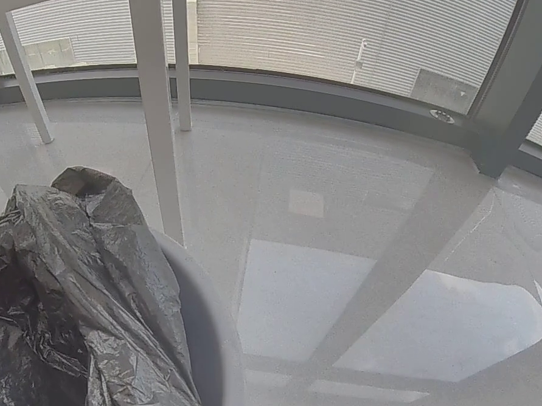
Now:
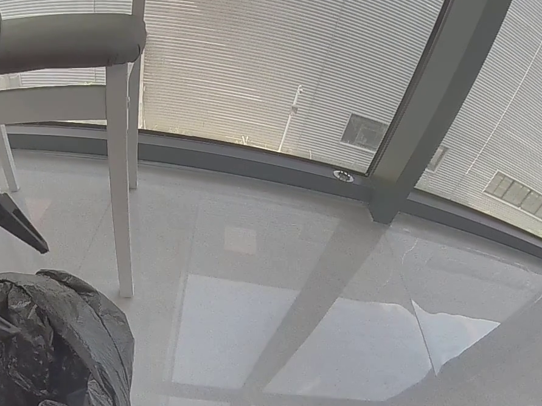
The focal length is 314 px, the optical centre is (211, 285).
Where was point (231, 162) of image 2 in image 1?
[304, 98]
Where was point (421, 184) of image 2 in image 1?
[526, 133]
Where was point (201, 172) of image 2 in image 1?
[267, 111]
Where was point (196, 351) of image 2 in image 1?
[267, 335]
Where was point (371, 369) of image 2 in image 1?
[492, 365]
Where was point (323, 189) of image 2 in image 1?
[417, 133]
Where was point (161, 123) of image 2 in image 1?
[216, 56]
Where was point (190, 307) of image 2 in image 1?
[259, 275]
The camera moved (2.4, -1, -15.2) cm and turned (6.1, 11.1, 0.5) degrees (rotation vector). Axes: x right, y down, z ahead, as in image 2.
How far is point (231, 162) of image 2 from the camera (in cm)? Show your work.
In image 1: (304, 98)
Lens distortion: too large to triangulate
Estimated depth: about 90.1 cm
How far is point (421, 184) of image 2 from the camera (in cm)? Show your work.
In image 1: (526, 133)
Lens distortion: too large to triangulate
Estimated depth: about 96.0 cm
